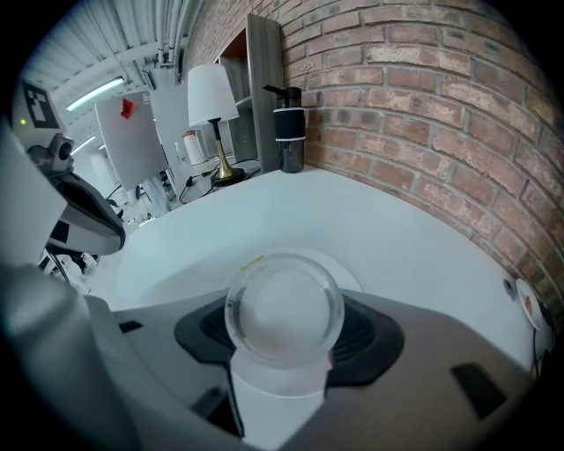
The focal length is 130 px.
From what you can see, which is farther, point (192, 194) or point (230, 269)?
point (192, 194)

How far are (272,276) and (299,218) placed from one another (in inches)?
6.18

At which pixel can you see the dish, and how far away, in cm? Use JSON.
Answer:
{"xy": [350, 275], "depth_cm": 13.9}

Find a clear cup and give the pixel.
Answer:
(285, 311)

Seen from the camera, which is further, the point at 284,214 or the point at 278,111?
the point at 278,111

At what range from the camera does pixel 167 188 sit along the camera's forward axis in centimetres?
230.2

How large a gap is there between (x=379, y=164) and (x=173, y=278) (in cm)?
48.1

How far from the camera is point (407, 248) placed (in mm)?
167

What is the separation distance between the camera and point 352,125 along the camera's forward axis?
0.940 ft

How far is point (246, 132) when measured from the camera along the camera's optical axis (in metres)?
0.57

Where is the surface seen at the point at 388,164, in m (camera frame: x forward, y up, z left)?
(0.268, 0.149, -0.254)

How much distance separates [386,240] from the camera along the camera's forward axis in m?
0.18

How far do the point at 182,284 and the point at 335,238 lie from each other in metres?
0.23

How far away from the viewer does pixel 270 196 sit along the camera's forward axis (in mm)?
302

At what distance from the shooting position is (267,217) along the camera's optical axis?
0.24 meters

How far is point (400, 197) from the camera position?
10.94 inches

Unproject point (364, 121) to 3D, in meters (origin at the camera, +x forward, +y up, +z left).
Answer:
(0.257, 0.259, -0.197)

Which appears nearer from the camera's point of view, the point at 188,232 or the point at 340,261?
the point at 340,261

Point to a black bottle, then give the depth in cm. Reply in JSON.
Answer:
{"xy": [288, 129], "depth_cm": 32.0}

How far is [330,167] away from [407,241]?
1.061 ft
